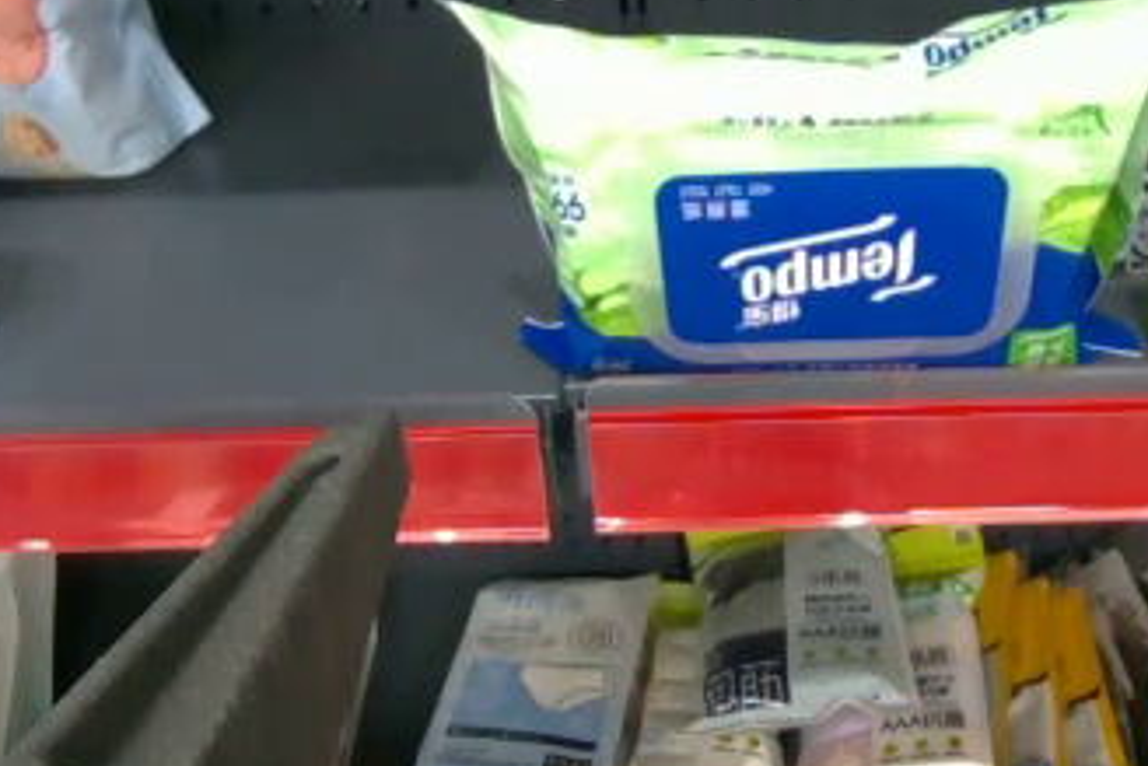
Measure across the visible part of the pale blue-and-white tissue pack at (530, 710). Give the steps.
Real size ≈ 11.9 cm
Endpoints: (443, 694), (625, 729)
Apparent size = √((625 − 443)² + (729 − 694)²) = 185 px
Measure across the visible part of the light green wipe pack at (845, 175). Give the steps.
Real size ≈ 9.1 cm
Endpoints: (841, 48), (851, 366)
Apparent size = √((851 − 841)² + (366 − 48)²) = 318 px
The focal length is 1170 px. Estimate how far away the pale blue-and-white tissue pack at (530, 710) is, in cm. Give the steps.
Distance from the camera = focal length × real size / apparent size = 1170 × 11.9 / 185 = 75.3 cm
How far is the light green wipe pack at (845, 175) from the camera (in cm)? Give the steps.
Distance from the camera = focal length × real size / apparent size = 1170 × 9.1 / 318 = 33.5 cm
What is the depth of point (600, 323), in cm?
35.1
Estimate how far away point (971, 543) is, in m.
0.771
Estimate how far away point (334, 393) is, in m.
0.379
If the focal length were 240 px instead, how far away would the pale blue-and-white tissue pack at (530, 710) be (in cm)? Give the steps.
Distance from the camera = focal length × real size / apparent size = 240 × 11.9 / 185 = 15.4 cm
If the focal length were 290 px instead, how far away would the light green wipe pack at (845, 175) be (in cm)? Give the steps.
Distance from the camera = focal length × real size / apparent size = 290 × 9.1 / 318 = 8.3 cm
